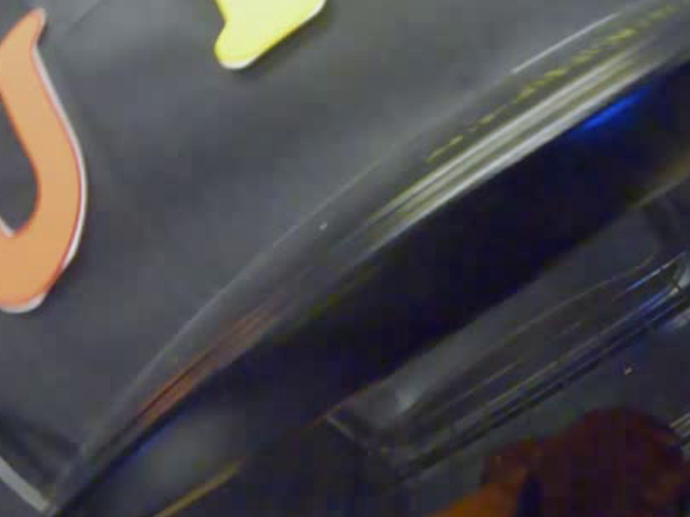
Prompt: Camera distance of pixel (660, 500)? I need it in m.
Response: 0.097 m, roughly.

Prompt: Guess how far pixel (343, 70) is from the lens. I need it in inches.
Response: That's 18.7 in.

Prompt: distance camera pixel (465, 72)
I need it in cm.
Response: Approximately 44.7 cm.

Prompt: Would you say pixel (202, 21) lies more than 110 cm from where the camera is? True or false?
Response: false

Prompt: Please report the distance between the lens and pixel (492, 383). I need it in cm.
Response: Estimated at 28.7 cm.

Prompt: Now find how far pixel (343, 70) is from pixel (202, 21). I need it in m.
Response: Straight line: 0.178 m.

